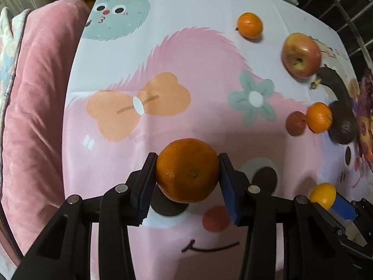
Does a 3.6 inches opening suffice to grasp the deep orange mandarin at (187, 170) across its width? Yes.
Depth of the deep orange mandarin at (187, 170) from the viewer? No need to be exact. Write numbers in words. Four inches.
